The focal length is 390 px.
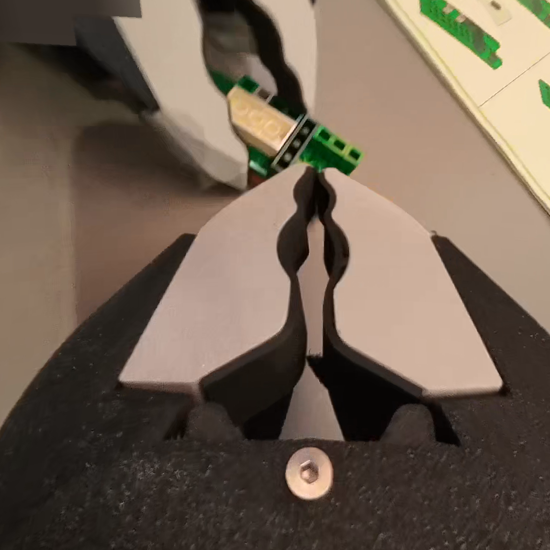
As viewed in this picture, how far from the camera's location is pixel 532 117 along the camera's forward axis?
22.4 cm

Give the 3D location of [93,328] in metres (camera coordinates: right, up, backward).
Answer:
(-0.033, -0.008, -0.079)

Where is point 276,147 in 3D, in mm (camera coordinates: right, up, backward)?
(1, 55, -160)

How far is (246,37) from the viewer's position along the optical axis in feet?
0.514

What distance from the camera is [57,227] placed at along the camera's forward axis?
0.528ft

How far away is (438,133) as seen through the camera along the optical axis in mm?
208

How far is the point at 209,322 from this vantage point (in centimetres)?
7.8

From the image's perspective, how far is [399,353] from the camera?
7.0cm

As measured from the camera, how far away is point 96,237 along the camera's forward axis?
164 mm

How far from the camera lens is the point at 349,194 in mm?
106

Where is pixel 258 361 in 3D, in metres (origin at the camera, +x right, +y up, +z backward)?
(-0.002, -0.013, -0.072)

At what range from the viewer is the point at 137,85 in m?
0.119
